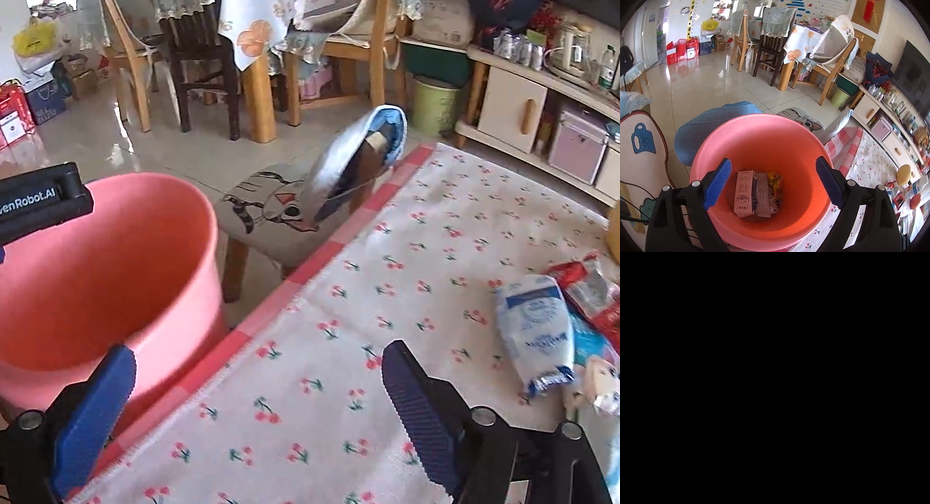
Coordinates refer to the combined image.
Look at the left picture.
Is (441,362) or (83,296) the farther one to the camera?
(83,296)

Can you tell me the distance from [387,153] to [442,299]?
1.072ft

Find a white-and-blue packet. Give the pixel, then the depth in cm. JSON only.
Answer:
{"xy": [535, 332], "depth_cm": 19.8}

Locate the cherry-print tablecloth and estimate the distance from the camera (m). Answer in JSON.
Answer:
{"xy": [316, 417], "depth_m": 0.184}

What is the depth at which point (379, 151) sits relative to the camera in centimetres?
46.0

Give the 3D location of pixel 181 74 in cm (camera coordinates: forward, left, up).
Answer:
(135.4, 56.1, 81.9)

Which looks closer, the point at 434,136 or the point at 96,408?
the point at 96,408

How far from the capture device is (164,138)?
152.9 centimetres

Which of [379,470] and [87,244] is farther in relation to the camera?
[87,244]

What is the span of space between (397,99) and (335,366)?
163.6 centimetres

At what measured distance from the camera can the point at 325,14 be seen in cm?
105.8

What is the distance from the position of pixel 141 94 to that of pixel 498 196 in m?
1.701

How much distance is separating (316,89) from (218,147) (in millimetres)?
642

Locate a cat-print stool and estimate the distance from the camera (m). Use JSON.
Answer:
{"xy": [271, 214], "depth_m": 0.622}

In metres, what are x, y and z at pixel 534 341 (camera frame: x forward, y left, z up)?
(0.194, -0.155, -0.059)

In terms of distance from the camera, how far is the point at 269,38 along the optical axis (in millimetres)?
1080

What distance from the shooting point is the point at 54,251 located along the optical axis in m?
0.268

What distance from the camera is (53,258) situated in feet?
0.880

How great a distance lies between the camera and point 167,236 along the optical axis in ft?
0.996

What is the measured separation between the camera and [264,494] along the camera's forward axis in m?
0.150

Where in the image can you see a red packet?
[619, 310]

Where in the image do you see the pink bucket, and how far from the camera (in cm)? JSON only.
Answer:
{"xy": [125, 287], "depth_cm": 33.4}
